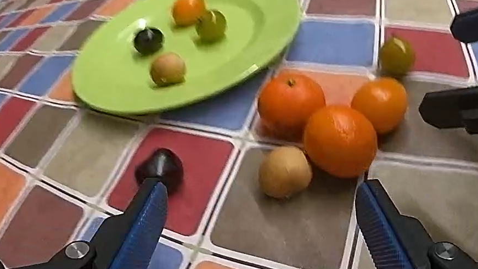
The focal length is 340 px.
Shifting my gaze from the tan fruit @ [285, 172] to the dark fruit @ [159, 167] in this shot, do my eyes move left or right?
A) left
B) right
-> A
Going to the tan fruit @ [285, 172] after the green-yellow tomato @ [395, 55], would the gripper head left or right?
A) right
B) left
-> B
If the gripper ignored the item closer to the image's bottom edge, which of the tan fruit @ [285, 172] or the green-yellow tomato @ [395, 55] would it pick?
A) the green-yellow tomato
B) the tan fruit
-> A
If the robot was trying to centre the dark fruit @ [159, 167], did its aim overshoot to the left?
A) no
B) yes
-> A
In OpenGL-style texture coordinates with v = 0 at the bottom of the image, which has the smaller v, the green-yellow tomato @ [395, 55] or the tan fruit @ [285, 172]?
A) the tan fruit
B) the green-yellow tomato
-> A
